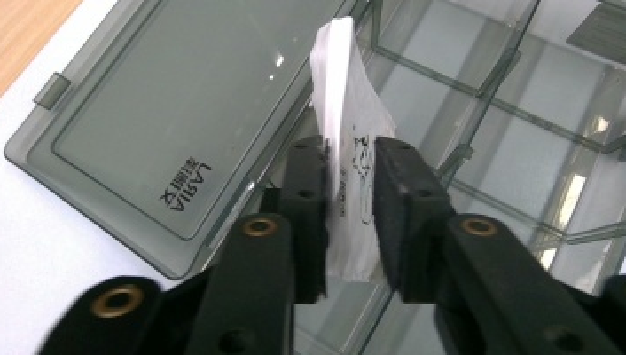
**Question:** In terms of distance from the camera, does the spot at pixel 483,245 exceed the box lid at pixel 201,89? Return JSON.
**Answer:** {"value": false}

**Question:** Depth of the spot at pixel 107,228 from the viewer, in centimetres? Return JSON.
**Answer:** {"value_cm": 19}

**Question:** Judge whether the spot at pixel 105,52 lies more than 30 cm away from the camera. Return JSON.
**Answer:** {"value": false}

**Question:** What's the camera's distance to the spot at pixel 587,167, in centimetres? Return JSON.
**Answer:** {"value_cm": 18}

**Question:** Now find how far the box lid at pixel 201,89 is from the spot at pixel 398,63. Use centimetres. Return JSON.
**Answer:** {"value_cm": 10}

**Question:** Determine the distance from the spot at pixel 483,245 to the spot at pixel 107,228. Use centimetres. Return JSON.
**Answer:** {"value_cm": 18}

